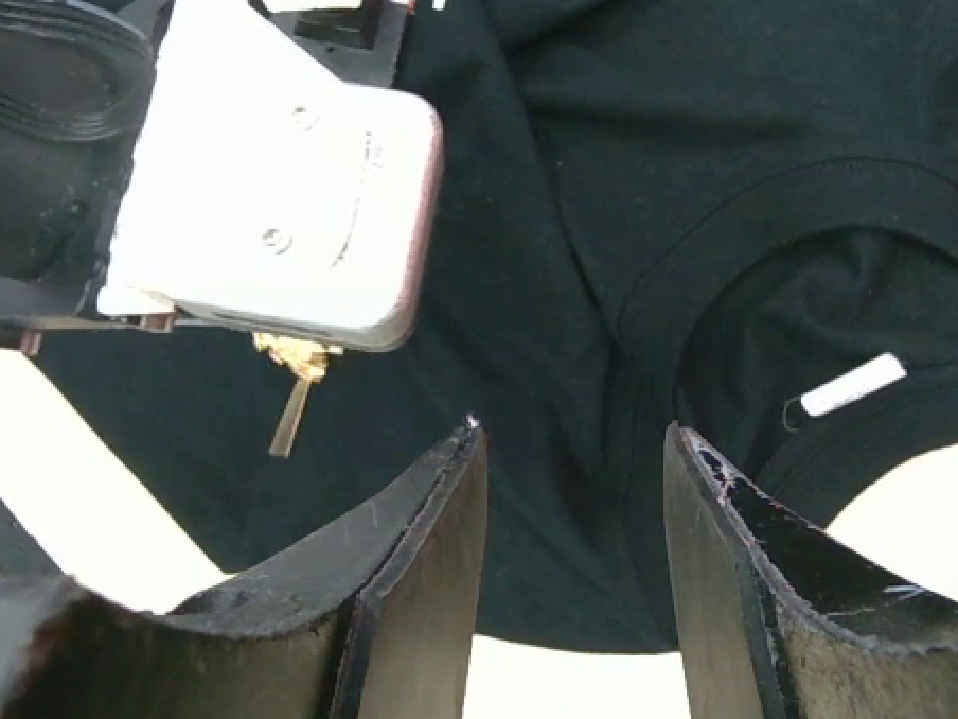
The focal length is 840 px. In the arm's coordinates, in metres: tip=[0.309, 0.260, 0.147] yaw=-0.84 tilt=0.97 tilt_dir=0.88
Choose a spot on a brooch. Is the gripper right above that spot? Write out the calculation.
Brooch: at (287, 427)
Where the gripper would land: (662, 428)
Gap right in the image ≈ -0.135 m
Gap up in the image ≈ 0.000 m
Image right, in the arm's axes = (cos(yaw), sin(yaw)) = (cos(-0.84), sin(-0.84)) = (0.667, -0.745)
Image up, in the arm's axes = (-sin(yaw), cos(yaw)) = (0.745, 0.667)
Move = gap right × image right + gap up × image up = -0.135 × (0.667, -0.745) + 0.000 × (0.745, 0.667) = (-0.090, 0.101) m
Target = tip + move = (0.309, 0.260) + (-0.090, 0.101) = (0.219, 0.361) m
Distance to move = √((-0.090)² + 0.101²) = 0.135 m
Lined up (within 0.02 m)? 0.135 ≥ 0.02, so no
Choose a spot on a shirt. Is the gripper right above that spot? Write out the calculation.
Shirt: at (901, 58)
Where the gripper would land: (662, 428)
Gap right in the image ≈ 0.077 m
Gap up in the image ≈ 0.113 m
Image right, in the arm's axes = (cos(yaw), sin(yaw)) = (cos(-0.84), sin(-0.84)) = (0.667, -0.745)
Image up, in the arm's axes = (-sin(yaw), cos(yaw)) = (0.745, 0.667)
Move = gap right × image right + gap up × image up = 0.077 × (0.667, -0.745) + 0.113 × (0.745, 0.667) = (0.136, 0.018) m
Target = tip + move = (0.309, 0.260) + (0.136, 0.018) = (0.445, 0.278) m
Distance to move = √(0.136² + 0.018²) = 0.137 m
Lined up (within 0.02 m)? 0.137 ≥ 0.02, so no
